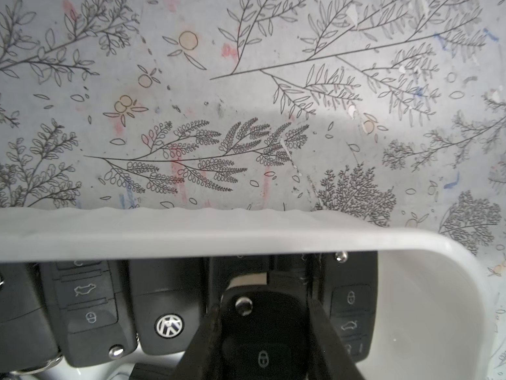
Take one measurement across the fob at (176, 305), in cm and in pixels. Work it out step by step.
Real span ≈ 3.2 cm
Opposite edges: (133, 308), (203, 304)
Span in pixels = √((203 − 133)² + (308 − 304)²) = 70 px
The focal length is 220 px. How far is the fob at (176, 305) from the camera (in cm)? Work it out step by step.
Distance = focal length × real span ÷ span in pixels = 220 × 3.2 ÷ 70 = 10.1 cm
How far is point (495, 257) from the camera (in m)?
0.172
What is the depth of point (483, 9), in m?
0.133
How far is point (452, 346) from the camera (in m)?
0.096
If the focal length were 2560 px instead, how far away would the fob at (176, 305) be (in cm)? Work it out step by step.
Distance = focal length × real span ÷ span in pixels = 2560 × 3.2 ÷ 70 = 117.0 cm
